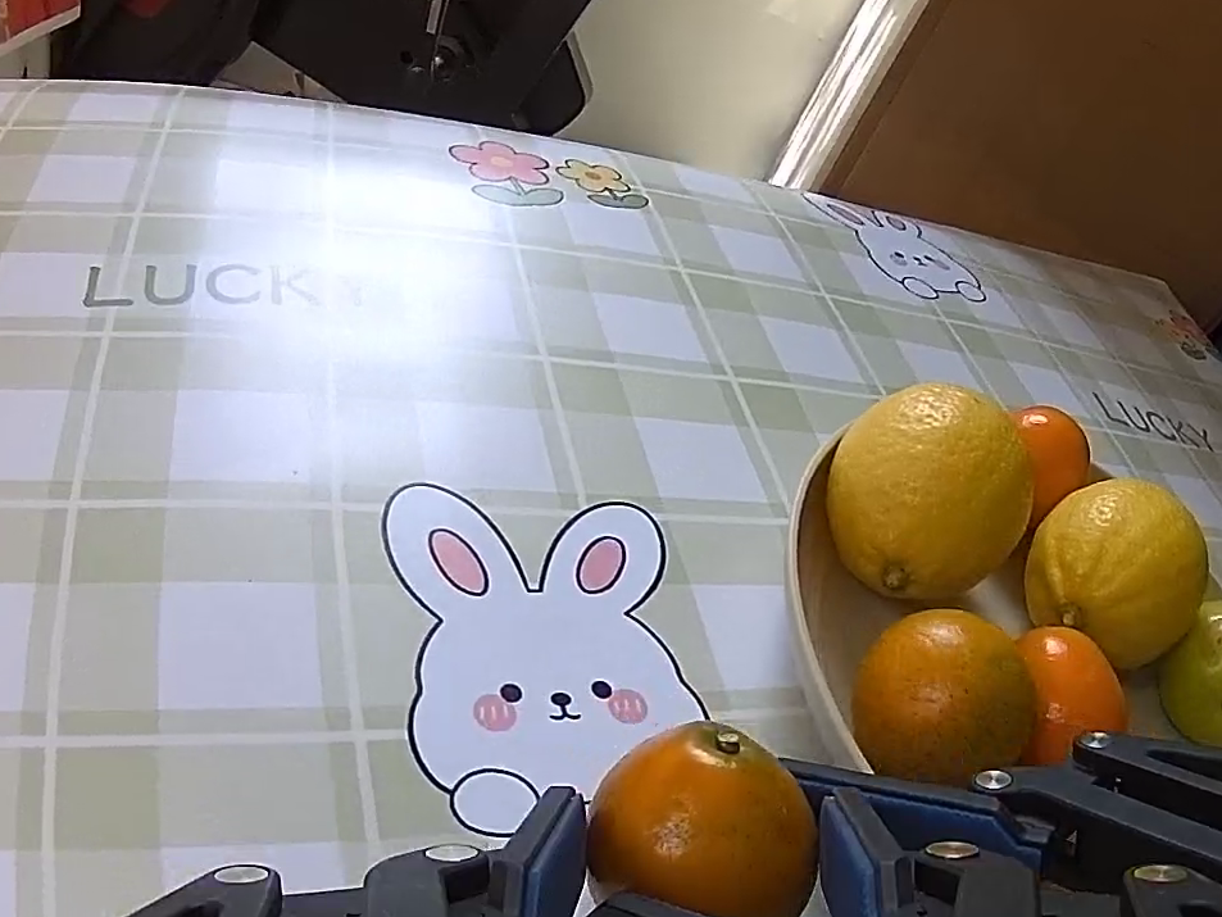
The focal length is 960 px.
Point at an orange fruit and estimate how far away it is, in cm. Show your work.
Location: (941, 693)
Endpoints: (853, 684), (1034, 706)
Size in the image = √((1034 − 853)² + (706 − 684)²) = 182 px
Actual size ≈ 4.2 cm
Distance = focal length × actual size ÷ size in the image = 960 × 4.2 ÷ 182 = 22.2 cm
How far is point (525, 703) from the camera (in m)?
0.21
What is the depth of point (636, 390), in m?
0.29
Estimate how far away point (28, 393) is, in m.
0.20
